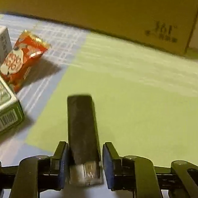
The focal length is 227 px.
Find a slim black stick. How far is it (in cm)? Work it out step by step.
Location: (82, 126)
Edge pixels: (68, 140), (98, 139)
Span in pixels = sqrt((98 - 68)**2 + (140 - 139)**2) = 30 px
Actual span ~ 2.2 cm
Depth = focal length * actual span / span in pixels = 227 * 2.2 / 30 = 16.6 cm
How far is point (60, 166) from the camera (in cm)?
10.0
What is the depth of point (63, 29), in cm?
28.6
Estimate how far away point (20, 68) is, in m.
0.21
